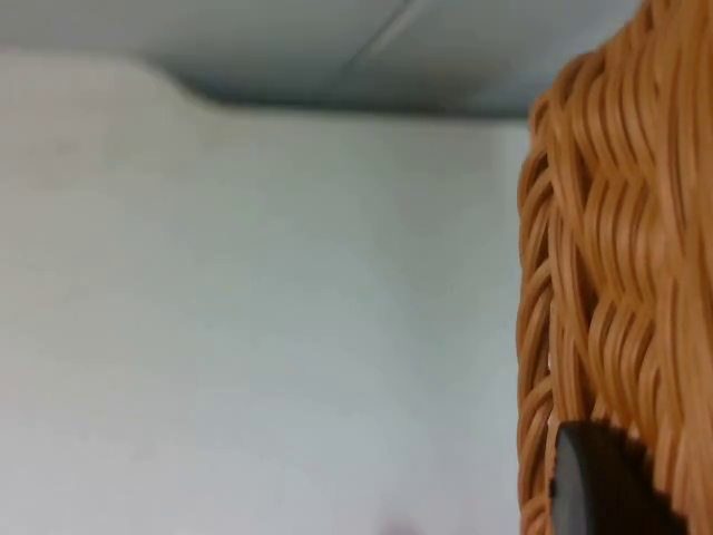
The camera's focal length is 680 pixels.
(1) For pixel (187, 404) and pixel (332, 175), which is farther from the camera?
Solution: Pixel (332, 175)
(2) For pixel (417, 298) and pixel (173, 465), which is farther from the camera?
Solution: Pixel (417, 298)
(3) What distance separates pixel (329, 477) from the camera (inches)? A rough figure will do.
Solution: 16 in
(4) What depth would a depth sensor at the camera report for pixel (202, 350) (inches)? A rough figure will do.
Solution: 16 in
(5) Looking at this photo, what's the depth of pixel (273, 506) (inches)? A rough figure will do.
Solution: 16 in
